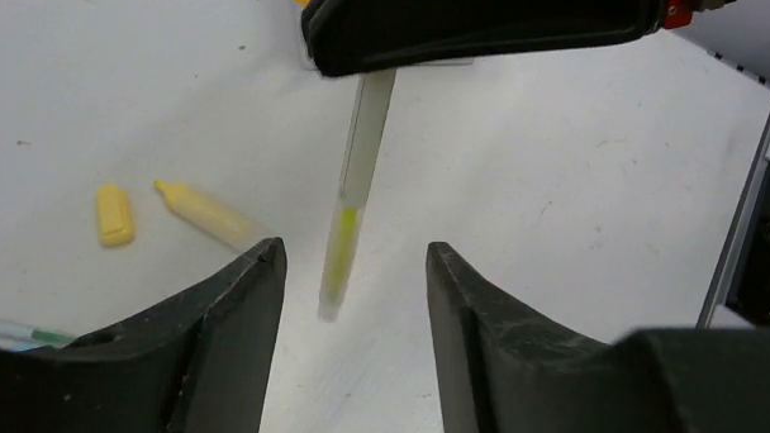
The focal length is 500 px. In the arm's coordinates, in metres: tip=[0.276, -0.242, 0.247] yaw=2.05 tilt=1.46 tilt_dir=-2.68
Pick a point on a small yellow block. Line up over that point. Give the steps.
Small yellow block: pixel (115, 217)
Going straight down, the gripper lands at: (315, 399)
Gap right in the picture ≈ -0.156 m
Gap up in the picture ≈ 0.117 m
Picture right, in the arm's axes = (cos(yaw), sin(yaw)) = (cos(2.05), sin(2.05)) = (-0.461, 0.887)
Picture up, in the arm's axes = (-sin(yaw), cos(yaw)) = (-0.887, -0.461)
Move = gap right · picture right + gap up · picture up = -0.156 · (-0.461, 0.887) + 0.117 · (-0.887, -0.461) = (-0.032, -0.192) m
Target = tip + move = (0.276, -0.242) + (-0.032, -0.192) = (0.244, -0.434) m
Length of the move = √((-0.032)² + (-0.192)²) = 0.195 m
Lined up already (within 0.02 m)? 0.195 ≥ 0.02, so no
